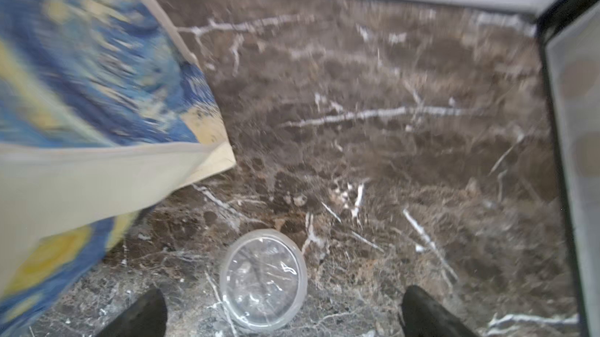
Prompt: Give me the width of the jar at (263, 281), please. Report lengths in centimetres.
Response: Around 8.0 cm across.

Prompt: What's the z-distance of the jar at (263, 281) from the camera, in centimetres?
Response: Its depth is about 21.8 cm.

